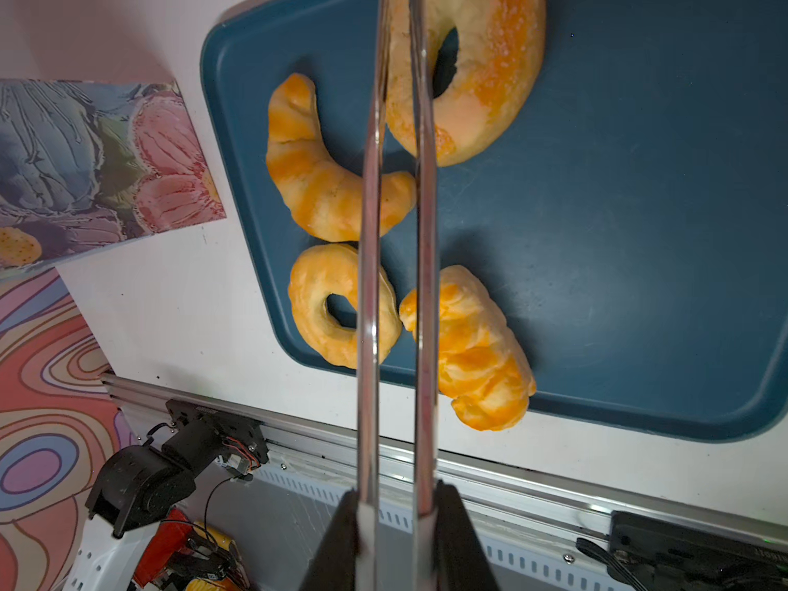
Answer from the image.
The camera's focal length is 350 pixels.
Question: For the golden pastry at [319, 188], give the up-or-down offset from the gripper's boresight in the wrist image. Use metres. Use signs: + is down.
Answer: -0.052

Question: how far forward must the claw go to be level with the golden pastry at [319, 188]
Use metres.
Answer: 0.177

Question: Determine the left-right offset of the blue tray at [657, 221] from the fingertips. Use metres. Use signs: + is right.
Answer: +0.145

